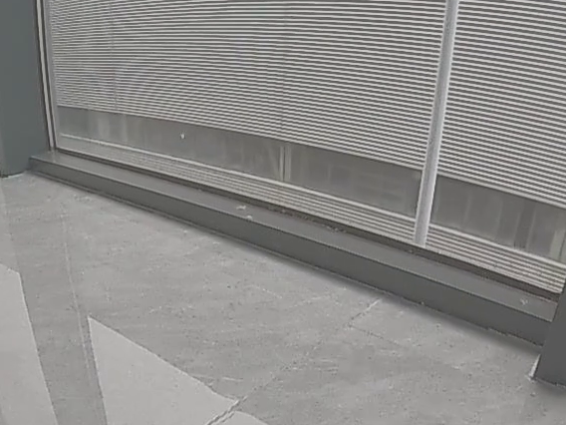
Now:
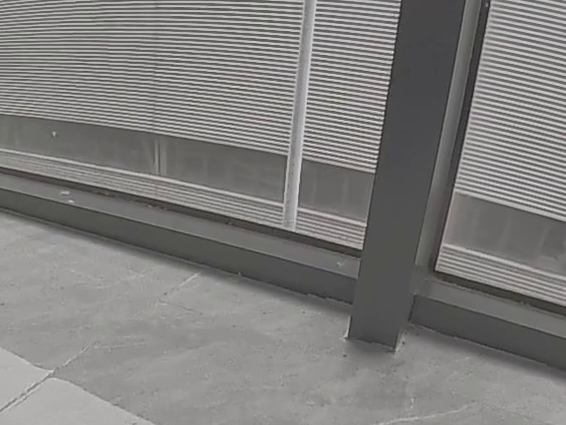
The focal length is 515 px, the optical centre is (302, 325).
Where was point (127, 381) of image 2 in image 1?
[329, 406]
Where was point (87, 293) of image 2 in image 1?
[275, 312]
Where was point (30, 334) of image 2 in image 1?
[225, 350]
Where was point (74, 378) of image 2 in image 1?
[276, 399]
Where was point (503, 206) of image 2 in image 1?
out of view
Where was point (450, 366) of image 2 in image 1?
out of view
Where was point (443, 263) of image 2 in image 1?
out of view
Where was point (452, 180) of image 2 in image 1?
out of view
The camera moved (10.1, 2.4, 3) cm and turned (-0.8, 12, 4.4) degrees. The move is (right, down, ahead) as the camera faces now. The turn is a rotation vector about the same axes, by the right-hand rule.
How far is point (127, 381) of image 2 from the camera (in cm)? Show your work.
Same point in image 1: (329, 406)
Lens distortion: too large to triangulate
Depth ≈ 51.7 cm
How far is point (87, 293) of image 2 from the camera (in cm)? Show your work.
Same point in image 1: (275, 312)
Lens distortion: too large to triangulate
Depth ≈ 65.9 cm
